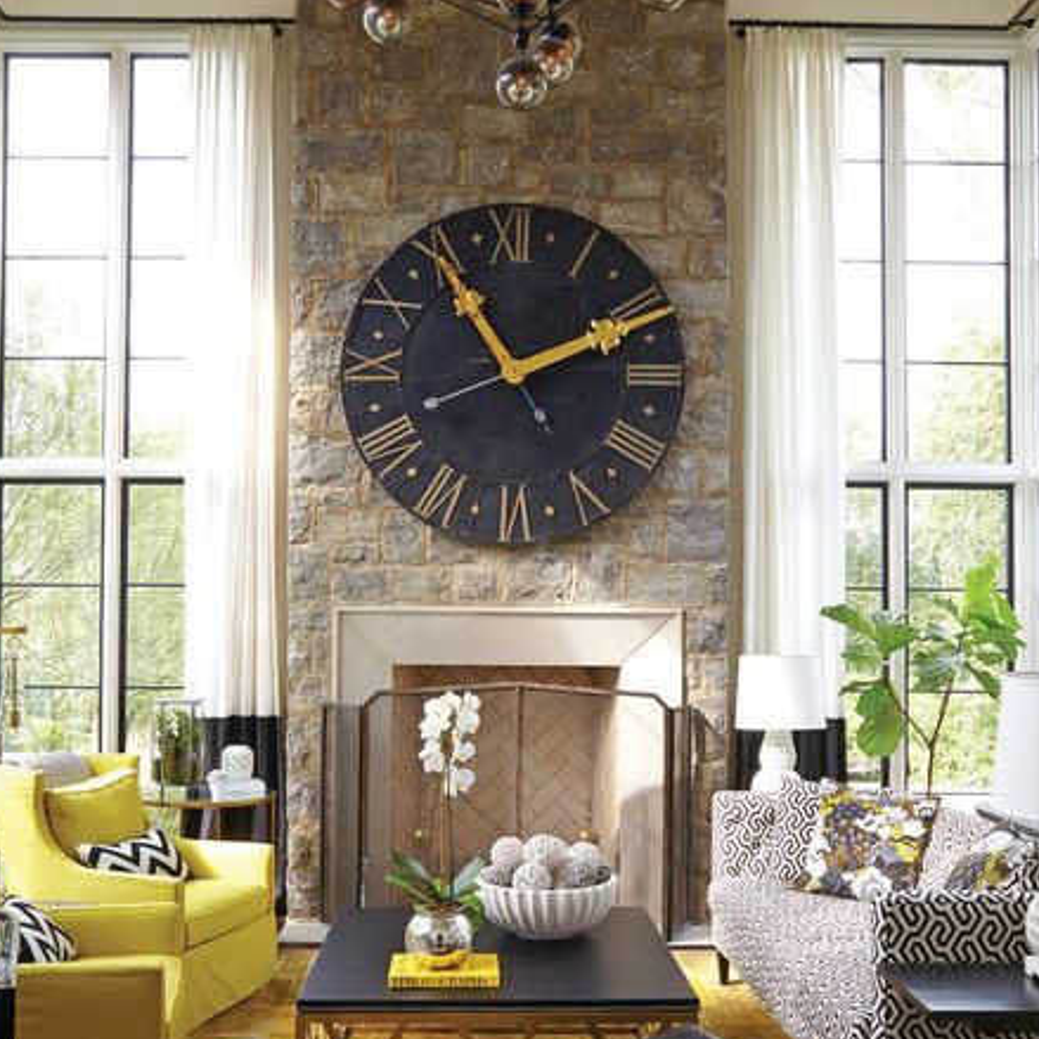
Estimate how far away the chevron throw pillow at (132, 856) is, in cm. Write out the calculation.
Endpoints: (77, 848), (183, 860)
Real span ≈ 35.7 cm
Span in the image = √((183 − 77)² + (860 − 848)²) = 107 px
Focal length ≈ 1400 px
Distance from the camera = focal length × real span / span in the image = 1400 × 35.7 / 107 = 467.1 cm
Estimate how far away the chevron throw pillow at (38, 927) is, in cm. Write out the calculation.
Endpoints: (4, 899), (74, 959)
Real span ≈ 24.8 cm
Span in the image = √((74 − 4)² + (959 − 899)²) = 92 px
Distance from the camera = focal length × real span / span in the image = 1400 × 24.8 / 92 = 377.4 cm
